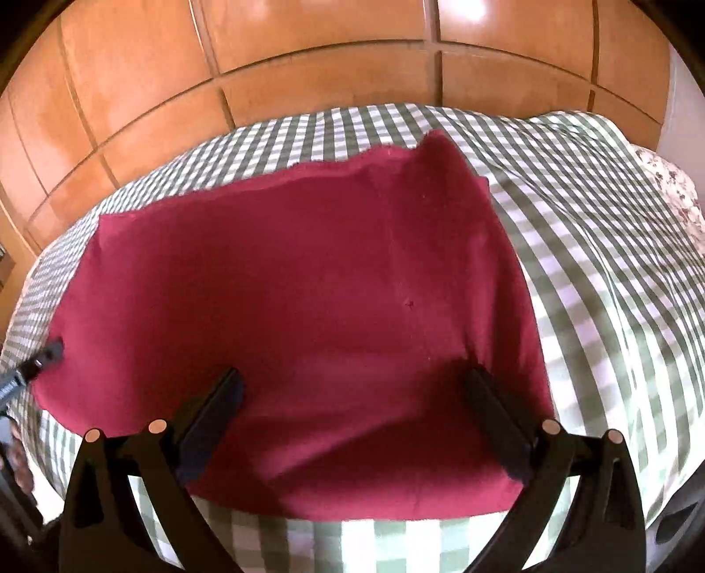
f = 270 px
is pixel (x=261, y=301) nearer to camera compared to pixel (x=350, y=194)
yes
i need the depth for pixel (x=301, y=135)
351 millimetres
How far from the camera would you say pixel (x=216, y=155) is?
363 millimetres
